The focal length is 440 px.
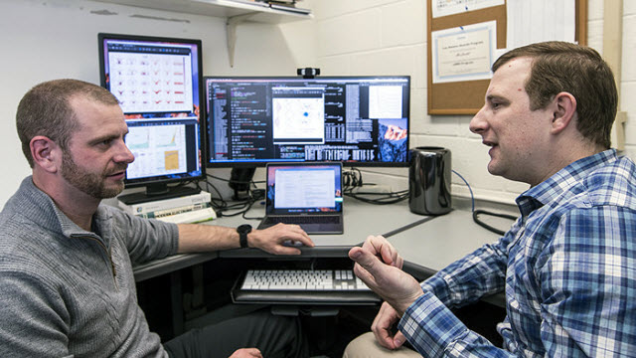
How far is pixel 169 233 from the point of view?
1374 mm

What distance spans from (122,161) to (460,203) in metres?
1.39

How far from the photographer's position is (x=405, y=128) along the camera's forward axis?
180cm

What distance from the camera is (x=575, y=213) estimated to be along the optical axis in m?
0.74

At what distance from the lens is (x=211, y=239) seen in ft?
4.63

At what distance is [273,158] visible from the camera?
71.9 inches

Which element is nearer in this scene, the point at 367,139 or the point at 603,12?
the point at 603,12

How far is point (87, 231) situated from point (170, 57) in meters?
0.86

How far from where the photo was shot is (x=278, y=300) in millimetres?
1363

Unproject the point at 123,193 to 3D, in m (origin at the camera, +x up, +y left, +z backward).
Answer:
(-0.06, 0.80, -1.80)

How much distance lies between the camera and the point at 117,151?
110 cm

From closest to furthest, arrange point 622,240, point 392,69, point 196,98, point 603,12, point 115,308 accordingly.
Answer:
point 622,240 < point 115,308 < point 603,12 < point 196,98 < point 392,69

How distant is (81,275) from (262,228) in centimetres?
66

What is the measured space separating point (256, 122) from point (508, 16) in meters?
1.05

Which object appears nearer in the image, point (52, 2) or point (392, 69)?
point (52, 2)

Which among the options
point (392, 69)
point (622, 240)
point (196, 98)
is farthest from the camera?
point (392, 69)

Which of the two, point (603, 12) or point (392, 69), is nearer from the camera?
point (603, 12)

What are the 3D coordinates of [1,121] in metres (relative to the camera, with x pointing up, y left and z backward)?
(0.19, 1.08, -1.49)

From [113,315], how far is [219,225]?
643 mm

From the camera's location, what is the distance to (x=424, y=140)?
2.03 metres

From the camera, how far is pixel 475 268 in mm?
1165

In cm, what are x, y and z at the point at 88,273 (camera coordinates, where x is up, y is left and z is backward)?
(-22, 52, -99)

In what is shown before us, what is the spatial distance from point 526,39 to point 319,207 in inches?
38.6
